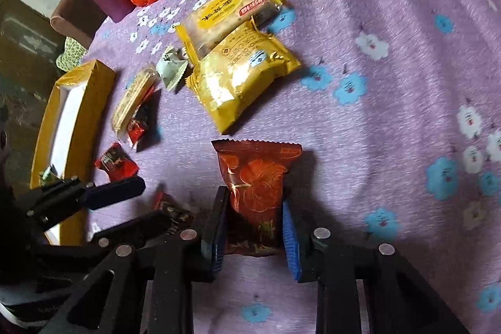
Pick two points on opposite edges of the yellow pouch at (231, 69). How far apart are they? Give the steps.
Physical span ≈ 7.0 cm
Opposite edges: (198, 99), (270, 35)
Span in the image = sqrt((270 - 198)^2 + (99 - 35)^2) = 96 px
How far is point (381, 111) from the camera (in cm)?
11.6
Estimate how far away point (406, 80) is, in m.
0.111
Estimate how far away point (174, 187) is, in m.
0.167
